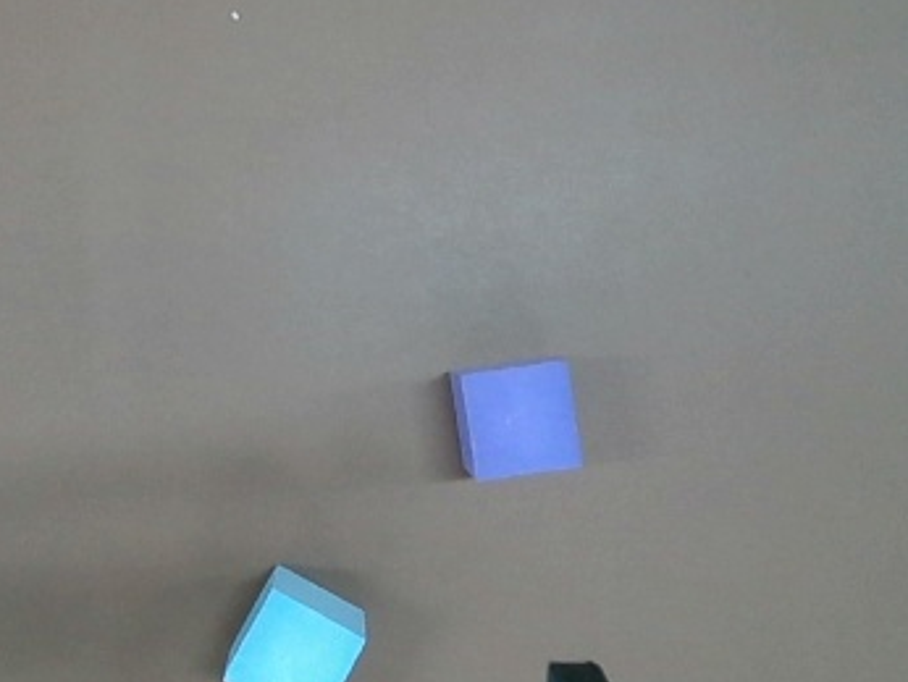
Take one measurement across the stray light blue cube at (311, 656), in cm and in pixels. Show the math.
Physical span ≈ 6.2 cm
Edge pixels: (248, 622), (347, 675)
Span in pixels = √((347 − 248)² + (675 − 622)²) = 112 px
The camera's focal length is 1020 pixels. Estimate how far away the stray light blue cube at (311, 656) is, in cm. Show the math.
Distance = focal length × physical span ÷ span in pixels = 1020 × 6.2 ÷ 112 = 56.5 cm
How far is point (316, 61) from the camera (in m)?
0.619
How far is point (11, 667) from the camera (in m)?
0.619
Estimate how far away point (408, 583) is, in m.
0.616
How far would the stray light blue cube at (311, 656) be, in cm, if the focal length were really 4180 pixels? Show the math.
Distance = focal length × physical span ÷ span in pixels = 4180 × 6.2 ÷ 112 = 231.4 cm
